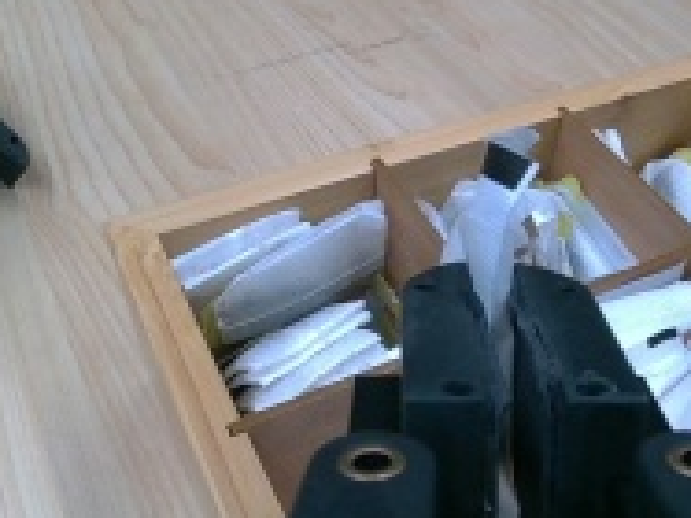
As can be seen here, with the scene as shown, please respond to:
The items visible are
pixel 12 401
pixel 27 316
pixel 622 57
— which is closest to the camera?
pixel 12 401

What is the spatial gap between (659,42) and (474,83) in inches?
4.63

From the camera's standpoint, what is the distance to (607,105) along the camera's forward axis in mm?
269

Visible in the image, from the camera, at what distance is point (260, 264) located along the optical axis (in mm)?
224

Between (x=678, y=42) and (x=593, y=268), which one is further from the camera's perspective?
(x=678, y=42)

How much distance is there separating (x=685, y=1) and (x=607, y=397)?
463 millimetres

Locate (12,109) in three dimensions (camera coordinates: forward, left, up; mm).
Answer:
(388, 152, 69)

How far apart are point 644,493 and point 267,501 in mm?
116

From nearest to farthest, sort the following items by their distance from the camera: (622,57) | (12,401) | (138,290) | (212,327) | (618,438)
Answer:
(618,438) → (138,290) → (212,327) → (12,401) → (622,57)

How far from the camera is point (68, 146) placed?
36.9cm

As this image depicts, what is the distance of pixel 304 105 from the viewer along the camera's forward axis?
0.389 m

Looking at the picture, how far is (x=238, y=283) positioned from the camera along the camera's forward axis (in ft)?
0.731

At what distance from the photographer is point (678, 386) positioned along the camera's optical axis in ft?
0.667

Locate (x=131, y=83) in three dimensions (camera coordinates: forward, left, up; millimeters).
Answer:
(402, 102, 85)

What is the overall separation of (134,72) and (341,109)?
106 millimetres

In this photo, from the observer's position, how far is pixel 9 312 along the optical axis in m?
0.304

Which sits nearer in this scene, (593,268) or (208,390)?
(208,390)

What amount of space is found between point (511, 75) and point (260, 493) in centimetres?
29.7

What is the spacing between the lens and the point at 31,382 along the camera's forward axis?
0.925ft

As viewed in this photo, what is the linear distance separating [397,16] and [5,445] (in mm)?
300

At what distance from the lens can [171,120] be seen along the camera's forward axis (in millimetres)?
382

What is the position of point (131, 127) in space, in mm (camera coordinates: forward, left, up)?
(377, 96, 60)

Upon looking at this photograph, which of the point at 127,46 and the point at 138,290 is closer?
the point at 138,290
